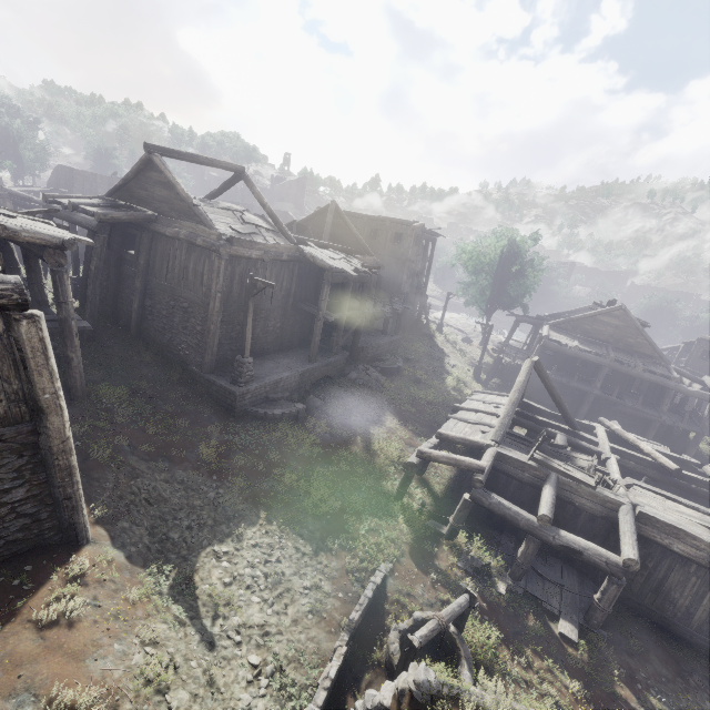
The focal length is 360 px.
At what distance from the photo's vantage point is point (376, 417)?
19.2 metres

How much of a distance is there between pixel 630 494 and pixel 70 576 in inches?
662

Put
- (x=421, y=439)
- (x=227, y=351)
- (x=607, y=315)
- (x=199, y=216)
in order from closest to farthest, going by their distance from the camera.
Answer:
(x=199, y=216)
(x=227, y=351)
(x=421, y=439)
(x=607, y=315)

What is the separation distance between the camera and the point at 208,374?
15.8 metres

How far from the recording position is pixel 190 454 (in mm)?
12516

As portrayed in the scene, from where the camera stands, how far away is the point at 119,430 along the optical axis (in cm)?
1136

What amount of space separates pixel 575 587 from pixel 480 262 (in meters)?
32.1

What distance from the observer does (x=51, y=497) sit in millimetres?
6934

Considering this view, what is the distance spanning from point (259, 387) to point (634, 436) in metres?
19.9

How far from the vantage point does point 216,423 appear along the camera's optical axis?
14.2 m

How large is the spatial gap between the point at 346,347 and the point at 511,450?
12409 mm

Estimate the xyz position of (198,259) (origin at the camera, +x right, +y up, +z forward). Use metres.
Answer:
(-6.77, 4.14, 15.30)

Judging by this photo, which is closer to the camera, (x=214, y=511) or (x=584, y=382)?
(x=214, y=511)

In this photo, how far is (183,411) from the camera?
1432cm

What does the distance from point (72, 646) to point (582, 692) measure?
11.6 m

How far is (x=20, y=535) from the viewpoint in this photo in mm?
6680

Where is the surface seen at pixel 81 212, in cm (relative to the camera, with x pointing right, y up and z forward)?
(-1202, 627, 1560)

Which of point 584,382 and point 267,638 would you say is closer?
point 267,638

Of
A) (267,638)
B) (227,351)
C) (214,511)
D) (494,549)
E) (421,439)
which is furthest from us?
(421,439)

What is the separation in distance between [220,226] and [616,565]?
60.0 ft

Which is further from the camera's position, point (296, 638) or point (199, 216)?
point (199, 216)

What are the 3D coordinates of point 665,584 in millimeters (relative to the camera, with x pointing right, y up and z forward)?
(10085, -7451, 11547)

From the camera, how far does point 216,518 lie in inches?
422
